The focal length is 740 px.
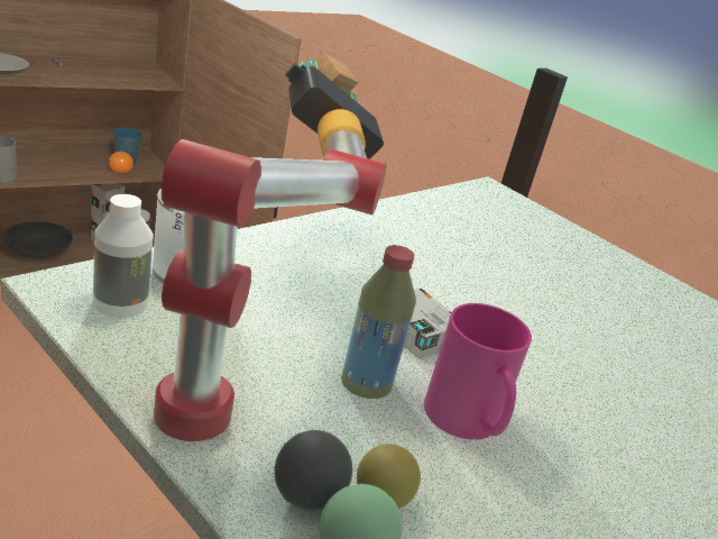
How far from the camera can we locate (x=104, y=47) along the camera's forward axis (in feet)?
7.38

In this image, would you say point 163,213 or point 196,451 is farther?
point 163,213

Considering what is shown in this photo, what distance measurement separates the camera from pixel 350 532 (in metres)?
0.56

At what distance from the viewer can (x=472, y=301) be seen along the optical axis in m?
1.01

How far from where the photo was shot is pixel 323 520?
58.0 cm

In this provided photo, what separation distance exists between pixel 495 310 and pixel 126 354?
1.262 feet

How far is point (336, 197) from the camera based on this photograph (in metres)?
0.70

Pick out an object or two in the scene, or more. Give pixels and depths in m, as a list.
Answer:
- bottle [122,259]: 0.789 m
- ball [390,472]: 0.627 m
- mug [477,372]: 0.719 m

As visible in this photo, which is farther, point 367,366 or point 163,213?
point 163,213

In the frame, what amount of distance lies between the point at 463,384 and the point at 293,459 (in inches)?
7.95

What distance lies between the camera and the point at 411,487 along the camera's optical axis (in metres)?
0.63

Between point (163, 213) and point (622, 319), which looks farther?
point (622, 319)

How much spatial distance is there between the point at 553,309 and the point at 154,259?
541 mm

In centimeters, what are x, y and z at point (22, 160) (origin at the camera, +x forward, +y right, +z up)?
(222.8, -97.9, 32.0)

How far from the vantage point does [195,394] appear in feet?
2.21

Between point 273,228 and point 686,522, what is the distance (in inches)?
25.71

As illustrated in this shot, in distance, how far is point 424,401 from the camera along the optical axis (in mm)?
793

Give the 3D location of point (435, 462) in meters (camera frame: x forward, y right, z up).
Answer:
(0.722, 0.075, -0.189)
